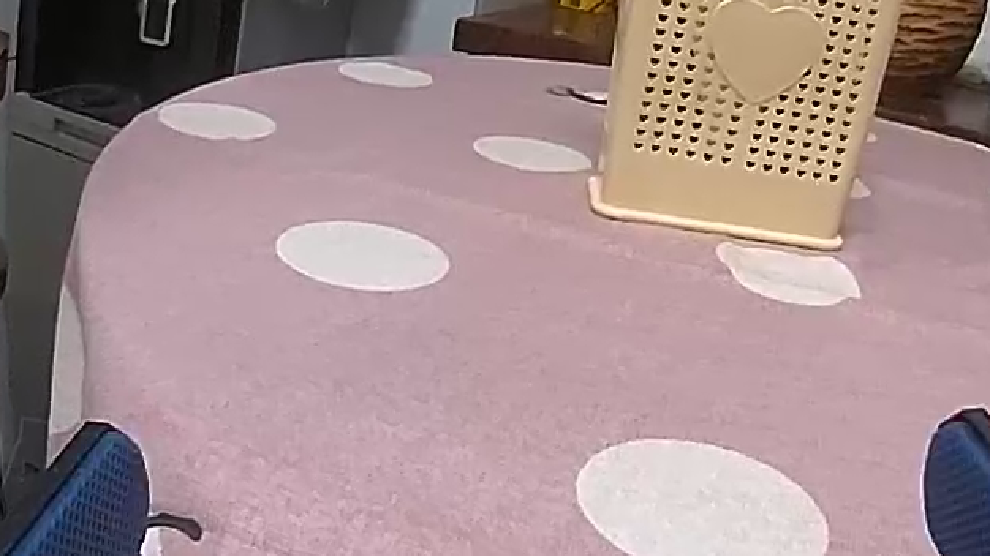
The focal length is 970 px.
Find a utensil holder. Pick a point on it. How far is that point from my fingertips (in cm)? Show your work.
Where the fingertips would meet: at (533, 401), depth ≈ 13.1 cm
Utensil holder: at (751, 89), depth ≈ 45.8 cm
Forward = object depth - fingertip depth = 45.8 - 13.1 = 32.7 cm
Right of the fingertips ≈ 10.4 cm
Down from the fingertips ≈ -6.3 cm
Straight-line distance = √(forward² + right² + down²) = √(32.7² + 10.4² + (-6.3)²) = 34.9 cm
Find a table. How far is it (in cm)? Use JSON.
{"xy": [533, 383], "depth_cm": 30.6}
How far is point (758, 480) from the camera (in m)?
0.265
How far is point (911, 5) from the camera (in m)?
0.965
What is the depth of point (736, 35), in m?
0.450
